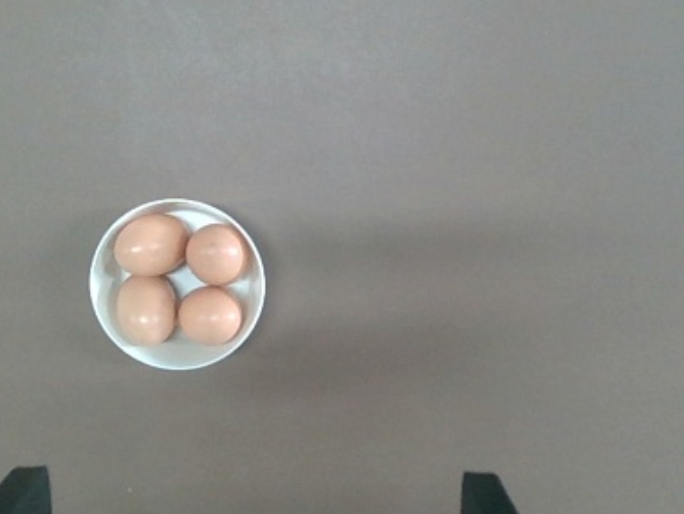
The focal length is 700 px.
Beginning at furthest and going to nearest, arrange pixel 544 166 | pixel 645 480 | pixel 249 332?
1. pixel 645 480
2. pixel 544 166
3. pixel 249 332

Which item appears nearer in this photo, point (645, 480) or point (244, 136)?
point (244, 136)

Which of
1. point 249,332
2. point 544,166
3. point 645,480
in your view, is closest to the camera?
point 249,332

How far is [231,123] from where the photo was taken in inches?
19.59

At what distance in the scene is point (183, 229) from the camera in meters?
0.478

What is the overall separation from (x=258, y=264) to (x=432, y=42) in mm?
200

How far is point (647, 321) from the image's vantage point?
54.5cm

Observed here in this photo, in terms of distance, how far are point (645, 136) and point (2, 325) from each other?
0.498 meters

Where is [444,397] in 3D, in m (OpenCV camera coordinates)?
(0.078, 0.108, 0.545)

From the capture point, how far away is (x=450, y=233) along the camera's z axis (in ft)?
1.714

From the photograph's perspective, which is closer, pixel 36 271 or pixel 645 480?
pixel 36 271

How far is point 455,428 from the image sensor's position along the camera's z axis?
1.805 ft

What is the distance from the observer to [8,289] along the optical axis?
508 millimetres

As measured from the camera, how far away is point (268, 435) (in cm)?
54.1

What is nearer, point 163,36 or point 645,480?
point 163,36

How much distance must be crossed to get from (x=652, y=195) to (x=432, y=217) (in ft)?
0.542

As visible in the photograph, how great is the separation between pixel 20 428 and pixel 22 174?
196 millimetres

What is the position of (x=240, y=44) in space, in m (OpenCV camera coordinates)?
(-0.072, -0.151, 0.488)

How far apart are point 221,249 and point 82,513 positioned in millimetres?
253

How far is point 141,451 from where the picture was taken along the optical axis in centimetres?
53.8

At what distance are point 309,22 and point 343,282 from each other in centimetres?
19.0

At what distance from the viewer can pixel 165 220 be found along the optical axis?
47.2 centimetres

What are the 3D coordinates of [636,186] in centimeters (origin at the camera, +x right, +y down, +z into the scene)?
(21.8, -5.3, 52.5)
